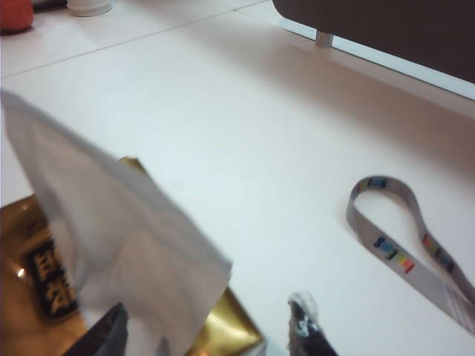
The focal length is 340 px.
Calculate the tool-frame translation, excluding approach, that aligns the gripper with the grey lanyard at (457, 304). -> Right 13.3 centimeters; down 8.4 centimeters.
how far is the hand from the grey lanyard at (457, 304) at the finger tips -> Roughly 17.2 centimeters.
